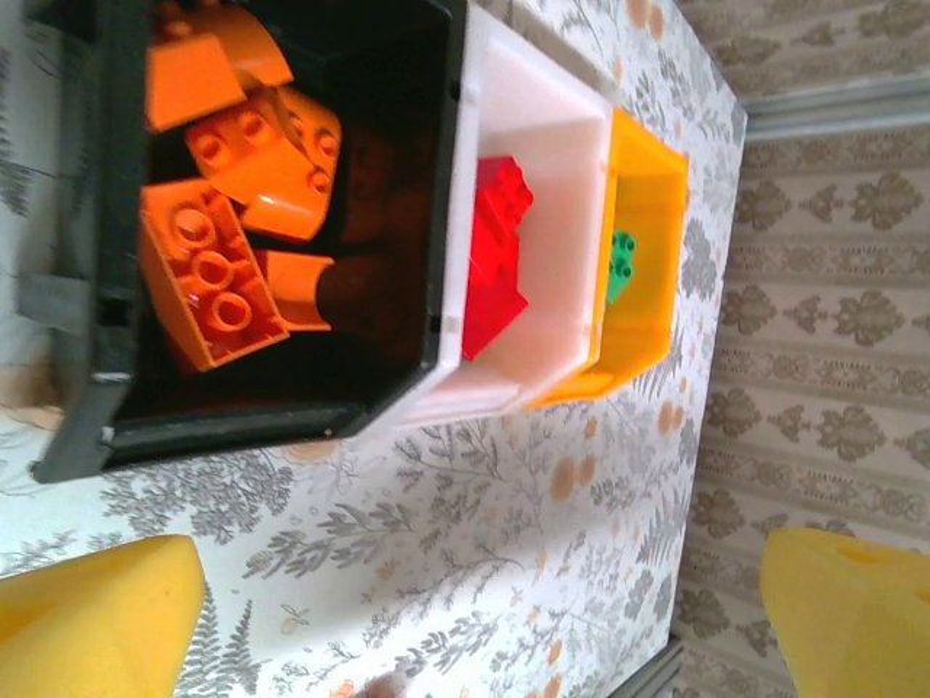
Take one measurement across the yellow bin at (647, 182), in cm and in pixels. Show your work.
Physical size ≈ 17.9 cm
Opposite edges: (594, 397), (666, 145)
Size in pixels = sqrt((666 - 594)^2 + (397 - 145)^2) = 262 px
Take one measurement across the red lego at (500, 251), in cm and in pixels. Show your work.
Physical size ≈ 9.6 cm
Opposite edges: (493, 337), (509, 157)
Size in pixels = sqrt((509 - 493)^2 + (337 - 157)^2) = 181 px
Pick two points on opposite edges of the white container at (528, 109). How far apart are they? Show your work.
Physical size ≈ 18.1 cm
Opposite edges: (470, 417), (556, 64)
Size in pixels = sqrt((556 - 470)^2 + (417 - 64)^2) = 363 px
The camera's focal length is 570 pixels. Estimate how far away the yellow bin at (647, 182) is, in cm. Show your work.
Depth = focal length * physical size / size in pixels = 570 * 17.9 / 262 = 38.9 cm
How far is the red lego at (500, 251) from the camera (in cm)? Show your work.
Depth = focal length * physical size / size in pixels = 570 * 9.6 / 181 = 30.2 cm
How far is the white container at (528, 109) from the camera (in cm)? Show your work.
Depth = focal length * physical size / size in pixels = 570 * 18.1 / 363 = 28.4 cm
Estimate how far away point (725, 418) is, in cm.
77.1
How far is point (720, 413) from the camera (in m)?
0.776
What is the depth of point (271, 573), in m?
0.268
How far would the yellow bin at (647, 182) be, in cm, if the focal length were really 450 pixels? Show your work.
Depth = focal length * physical size / size in pixels = 450 * 17.9 / 262 = 30.7 cm
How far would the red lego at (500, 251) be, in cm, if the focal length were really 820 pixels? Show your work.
Depth = focal length * physical size / size in pixels = 820 * 9.6 / 181 = 43.5 cm
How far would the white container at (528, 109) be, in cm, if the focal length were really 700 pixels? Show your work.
Depth = focal length * physical size / size in pixels = 700 * 18.1 / 363 = 34.9 cm
